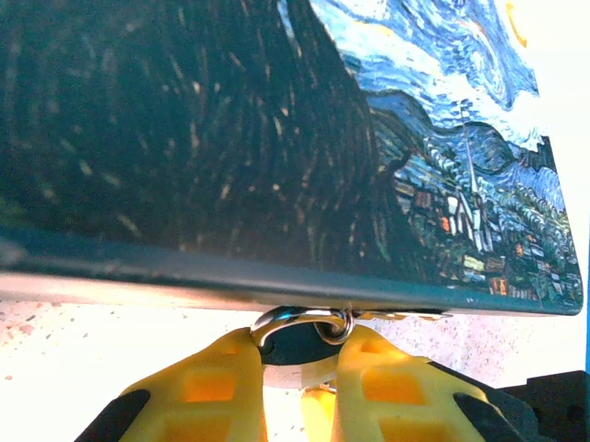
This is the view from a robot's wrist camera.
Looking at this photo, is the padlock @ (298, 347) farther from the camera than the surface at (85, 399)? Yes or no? No.
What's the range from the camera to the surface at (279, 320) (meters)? ~0.080 meters.
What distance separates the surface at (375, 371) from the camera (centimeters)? ~7.0 centimeters.
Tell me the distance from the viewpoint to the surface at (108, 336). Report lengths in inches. ~4.8 inches.
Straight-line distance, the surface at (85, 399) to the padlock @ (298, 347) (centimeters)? ~8.2 centimeters.
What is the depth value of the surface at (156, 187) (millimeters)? ~44 millimeters.
